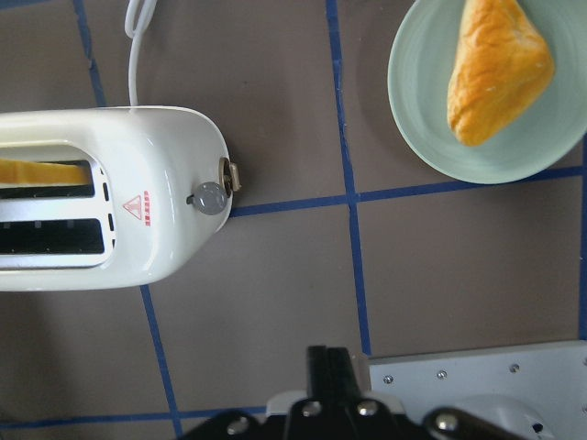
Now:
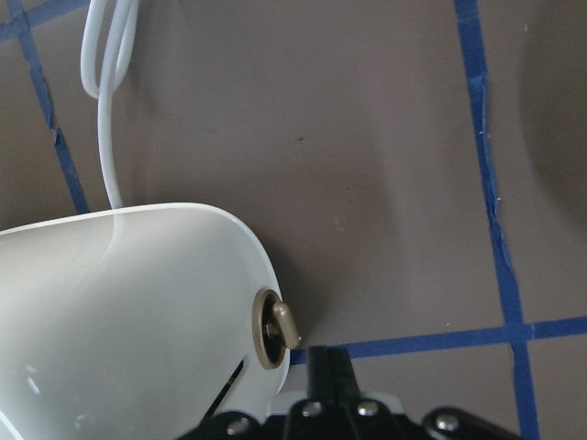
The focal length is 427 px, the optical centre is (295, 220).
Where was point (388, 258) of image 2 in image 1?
[288, 154]
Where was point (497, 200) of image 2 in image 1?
[344, 125]
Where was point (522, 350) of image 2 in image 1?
[354, 208]
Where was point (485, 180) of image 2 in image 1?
[339, 114]
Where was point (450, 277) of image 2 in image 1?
[320, 166]
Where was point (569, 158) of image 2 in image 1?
[378, 106]
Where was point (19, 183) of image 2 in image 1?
[58, 92]
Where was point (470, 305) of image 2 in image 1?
[328, 182]
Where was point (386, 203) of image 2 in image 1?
[289, 123]
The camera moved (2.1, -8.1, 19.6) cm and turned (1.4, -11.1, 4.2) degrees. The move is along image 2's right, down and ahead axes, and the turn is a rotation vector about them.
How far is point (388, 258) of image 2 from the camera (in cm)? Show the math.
Match in image 1: (288, 154)
Lens distortion: small
With the camera's turn undone = (288, 154) rotated by (-1.4, 11.1, -4.2) degrees = (367, 161)
Parallax in y = 161 - 258 = -97 px
Pixels from centre = 161 - 220 = -59 px
Depth = (focal length * move down - pixels from centre * move ahead) / parallax = (427 * (-8.1) - (-59) * 19.6) / (-97) = (-3458.7 - (-1156.4)) / (-97) = -2302.3 / (-97) = 23.7 cm
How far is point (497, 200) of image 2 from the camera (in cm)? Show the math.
Match in image 1: (344, 125)
Lens distortion: small
With the camera's turn undone = (344, 125) rotated by (-1.4, 11.1, -4.2) degrees = (423, 126)
Parallax in x = 423 - 497 = -74 px
Pixels from centre = 423 - 295 = 128 px
Depth = (focal length * move right - pixels from centre * move ahead) / parallax = (427 * 2.1 - 128 * 19.6) / (-74) = (896.7 - 2508.8) / (-74) = -1612.1 / (-74) = 21.8 cm
